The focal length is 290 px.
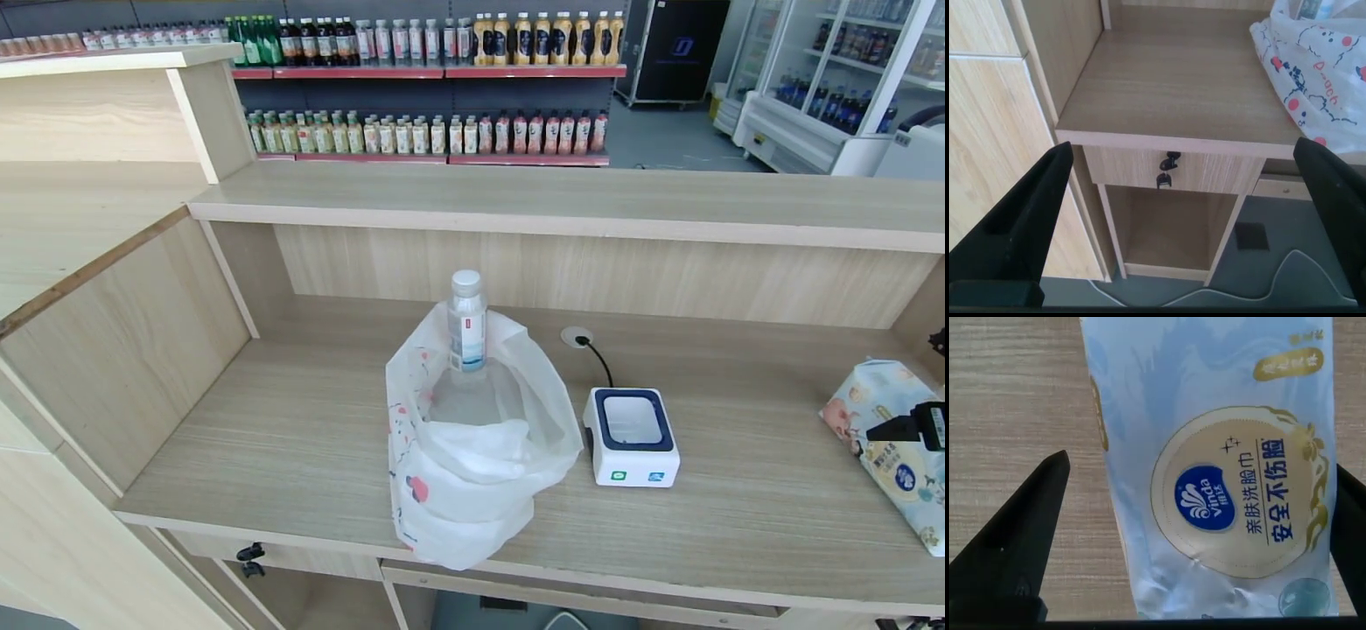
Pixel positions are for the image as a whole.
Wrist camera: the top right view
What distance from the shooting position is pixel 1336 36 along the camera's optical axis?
1.262ft

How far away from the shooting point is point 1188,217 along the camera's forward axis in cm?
92.8

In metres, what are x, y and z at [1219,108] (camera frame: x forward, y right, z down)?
(0.448, 0.095, -0.073)

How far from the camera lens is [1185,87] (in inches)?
18.85

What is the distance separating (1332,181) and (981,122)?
453 millimetres

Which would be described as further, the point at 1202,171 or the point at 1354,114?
the point at 1202,171

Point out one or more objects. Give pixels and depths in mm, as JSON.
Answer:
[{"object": "key", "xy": [1166, 165], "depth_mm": 442}, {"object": "shopping bag", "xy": [1351, 74], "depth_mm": 367}]

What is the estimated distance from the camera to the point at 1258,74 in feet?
1.66

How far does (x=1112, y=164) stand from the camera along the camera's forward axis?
46.9 centimetres

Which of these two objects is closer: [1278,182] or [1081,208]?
[1278,182]

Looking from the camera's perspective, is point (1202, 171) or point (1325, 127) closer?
point (1325, 127)

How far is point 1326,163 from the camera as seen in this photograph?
0.360 feet

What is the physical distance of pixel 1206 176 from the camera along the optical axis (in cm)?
46.3

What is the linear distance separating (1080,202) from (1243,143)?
32.7cm

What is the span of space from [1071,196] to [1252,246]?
0.74 m

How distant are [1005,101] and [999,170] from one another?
0.575 feet

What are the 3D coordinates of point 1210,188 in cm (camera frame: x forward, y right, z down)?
(48.9, 8.8, 5.6)

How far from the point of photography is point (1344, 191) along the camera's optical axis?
96mm
